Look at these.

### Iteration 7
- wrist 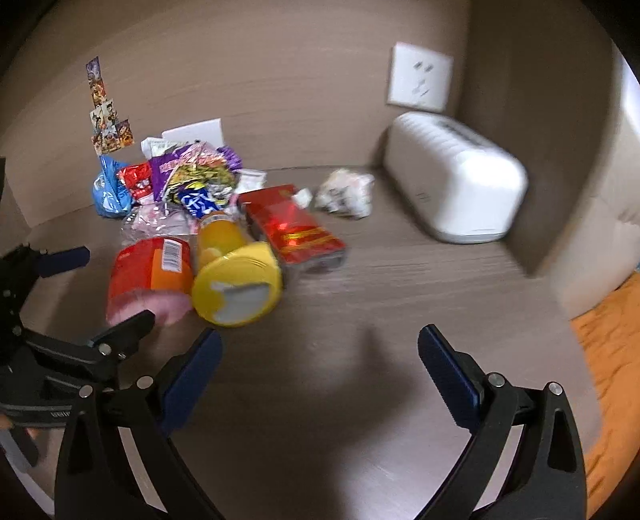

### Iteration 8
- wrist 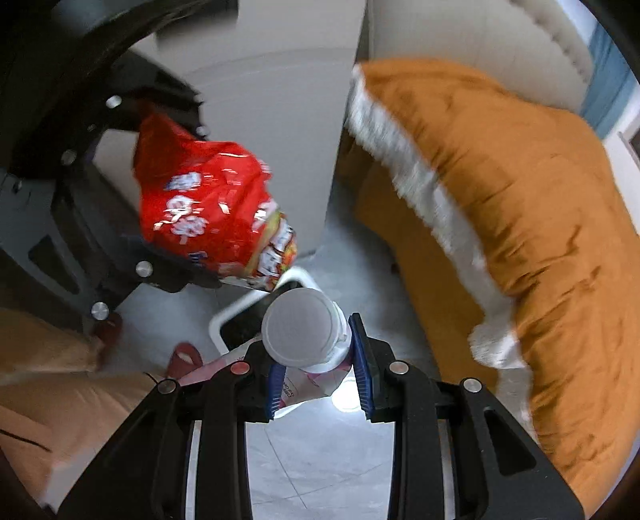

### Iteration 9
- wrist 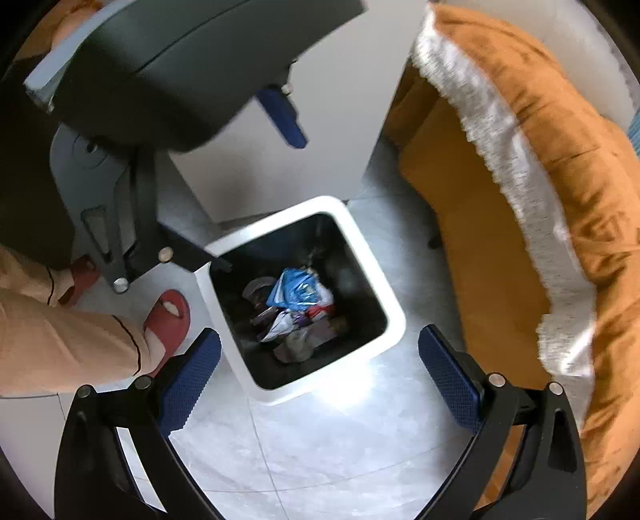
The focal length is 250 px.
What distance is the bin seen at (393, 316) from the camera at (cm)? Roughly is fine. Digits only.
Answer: 27
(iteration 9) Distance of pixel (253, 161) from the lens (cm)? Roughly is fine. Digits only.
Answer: 35
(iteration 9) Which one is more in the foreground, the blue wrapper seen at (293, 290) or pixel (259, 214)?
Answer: blue wrapper seen at (293, 290)
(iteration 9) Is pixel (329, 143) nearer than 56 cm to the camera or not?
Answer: Yes.
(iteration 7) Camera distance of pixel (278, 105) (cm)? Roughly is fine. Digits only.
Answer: 25
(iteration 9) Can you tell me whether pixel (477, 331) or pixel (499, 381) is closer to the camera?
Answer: pixel (499, 381)
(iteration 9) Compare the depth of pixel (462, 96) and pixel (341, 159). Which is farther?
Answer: pixel (341, 159)
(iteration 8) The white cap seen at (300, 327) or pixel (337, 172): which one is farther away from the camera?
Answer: pixel (337, 172)
